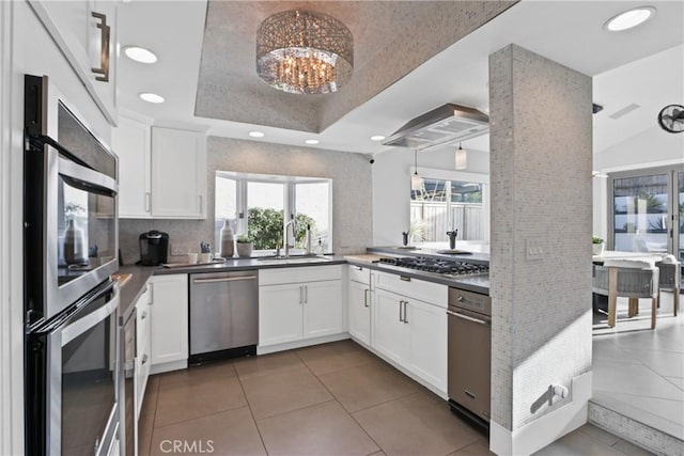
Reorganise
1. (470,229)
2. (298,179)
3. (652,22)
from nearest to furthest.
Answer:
(652,22) < (298,179) < (470,229)

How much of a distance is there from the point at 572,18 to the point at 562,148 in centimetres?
75

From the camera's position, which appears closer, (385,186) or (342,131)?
(342,131)

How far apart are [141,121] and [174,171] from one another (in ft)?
1.63

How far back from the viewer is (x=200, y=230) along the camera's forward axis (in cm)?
355

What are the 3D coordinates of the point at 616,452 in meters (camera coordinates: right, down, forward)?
(1.52, 1.24, 1.85)

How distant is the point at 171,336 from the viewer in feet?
9.45

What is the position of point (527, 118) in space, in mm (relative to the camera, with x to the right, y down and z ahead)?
(1041, -618, 1876)

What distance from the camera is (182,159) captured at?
321 centimetres

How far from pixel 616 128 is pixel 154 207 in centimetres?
684

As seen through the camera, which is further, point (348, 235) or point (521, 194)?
point (348, 235)

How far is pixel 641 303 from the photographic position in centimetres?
467

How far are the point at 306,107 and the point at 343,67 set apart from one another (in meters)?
1.50

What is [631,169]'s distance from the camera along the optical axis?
597 centimetres

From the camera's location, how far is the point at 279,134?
3.48 metres

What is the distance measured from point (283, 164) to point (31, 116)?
3.41 metres

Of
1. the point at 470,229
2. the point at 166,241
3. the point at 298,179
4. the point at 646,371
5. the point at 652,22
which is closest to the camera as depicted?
the point at 652,22

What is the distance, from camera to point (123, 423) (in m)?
1.30

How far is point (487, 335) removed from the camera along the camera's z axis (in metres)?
1.99

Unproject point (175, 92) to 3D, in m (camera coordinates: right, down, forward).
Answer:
(-1.21, -0.99, 2.43)

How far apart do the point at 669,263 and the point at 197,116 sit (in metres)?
5.67

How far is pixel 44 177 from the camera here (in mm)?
584

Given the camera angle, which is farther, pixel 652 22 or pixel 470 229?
pixel 470 229
